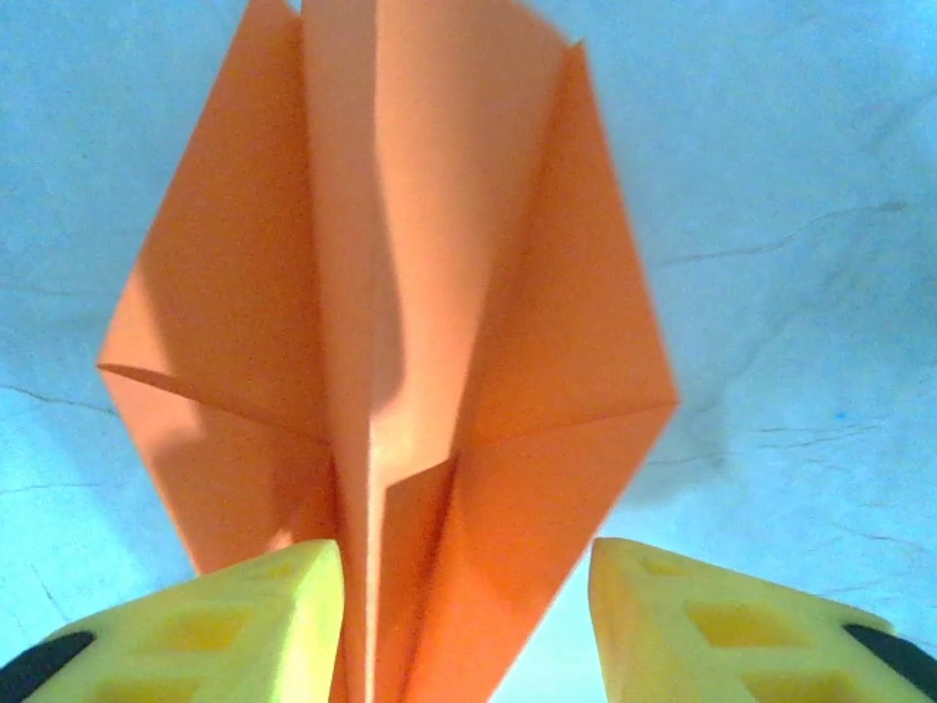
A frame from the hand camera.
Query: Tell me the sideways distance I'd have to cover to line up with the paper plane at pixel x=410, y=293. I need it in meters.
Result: Left by 0.010 m.
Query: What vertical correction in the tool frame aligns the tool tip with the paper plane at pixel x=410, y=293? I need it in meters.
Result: Up by 0.035 m.
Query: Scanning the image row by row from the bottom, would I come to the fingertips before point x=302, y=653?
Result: No.
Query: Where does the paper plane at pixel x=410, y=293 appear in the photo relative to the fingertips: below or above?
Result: Above.
